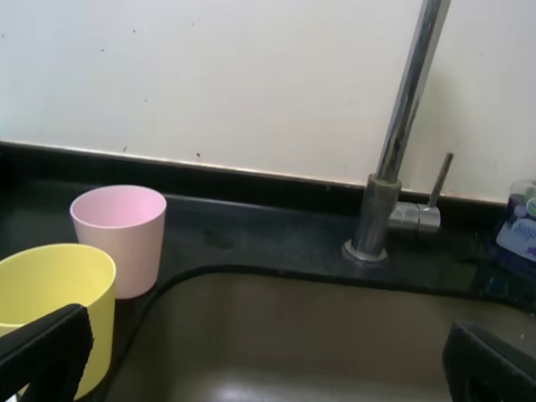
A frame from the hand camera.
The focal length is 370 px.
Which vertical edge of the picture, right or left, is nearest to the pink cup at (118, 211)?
Left.
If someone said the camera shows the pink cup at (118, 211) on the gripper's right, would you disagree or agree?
Disagree.
